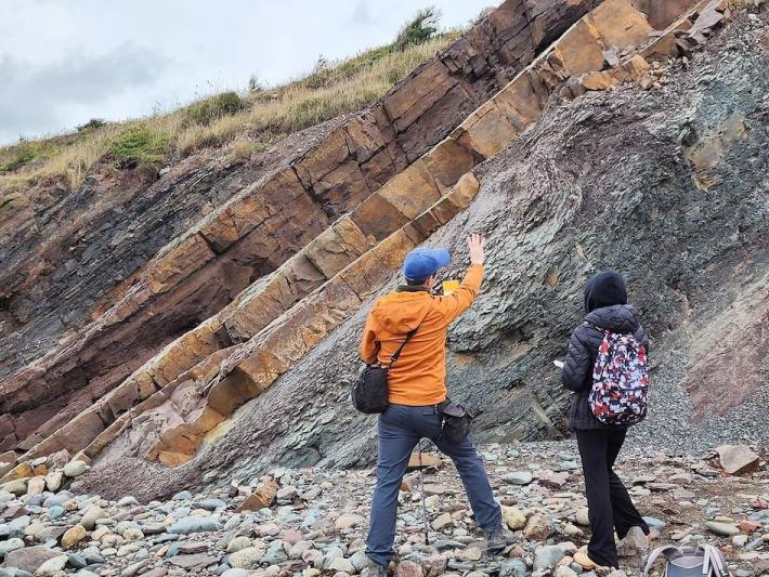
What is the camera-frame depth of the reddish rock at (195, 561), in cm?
528.1
